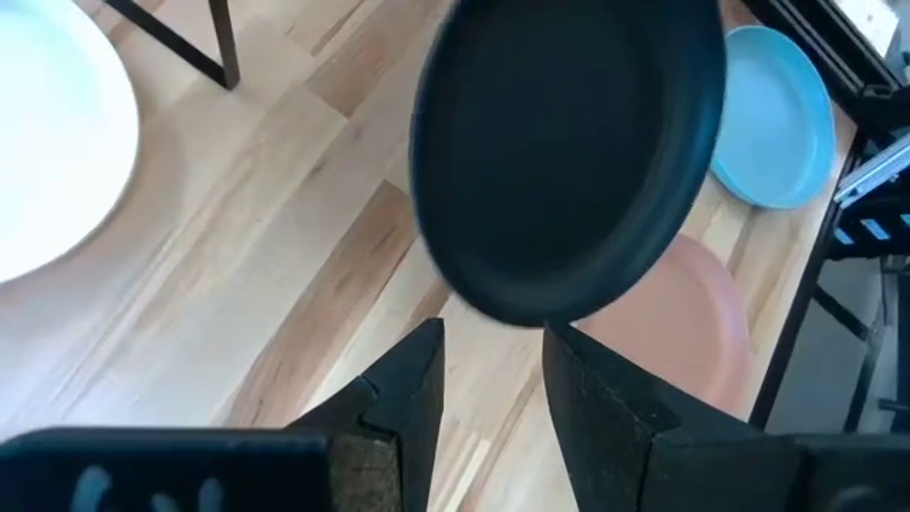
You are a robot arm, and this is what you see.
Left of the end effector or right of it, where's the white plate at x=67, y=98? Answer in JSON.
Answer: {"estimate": "left"}
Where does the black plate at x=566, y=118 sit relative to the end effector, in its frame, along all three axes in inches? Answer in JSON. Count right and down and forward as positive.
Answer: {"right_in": 2, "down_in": -2, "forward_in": 6}
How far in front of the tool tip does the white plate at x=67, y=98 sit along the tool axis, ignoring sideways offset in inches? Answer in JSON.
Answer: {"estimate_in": 7}
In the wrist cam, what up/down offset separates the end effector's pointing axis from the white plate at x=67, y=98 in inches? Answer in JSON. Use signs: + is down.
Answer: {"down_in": -2}
